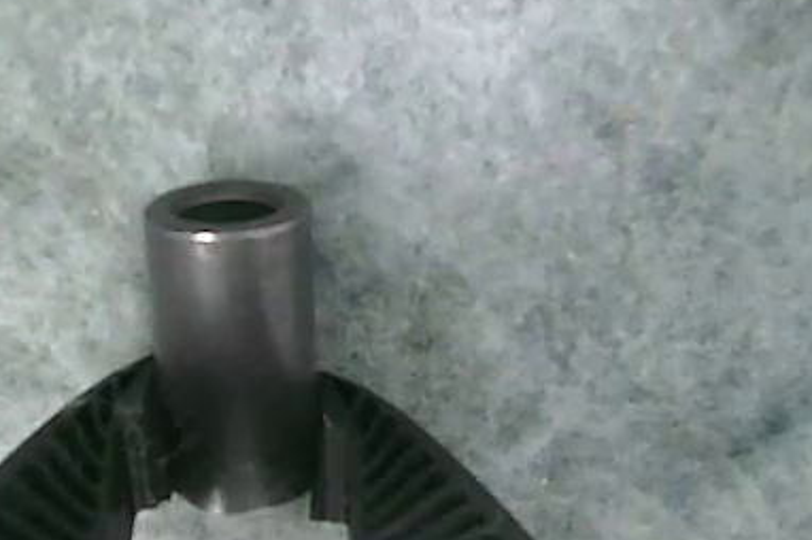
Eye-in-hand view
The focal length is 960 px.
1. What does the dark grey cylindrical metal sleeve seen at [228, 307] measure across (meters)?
approx. 0.018 m
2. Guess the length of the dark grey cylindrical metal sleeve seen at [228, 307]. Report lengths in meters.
approx. 0.039 m
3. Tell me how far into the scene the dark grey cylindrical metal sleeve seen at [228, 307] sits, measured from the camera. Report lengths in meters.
approx. 0.102 m
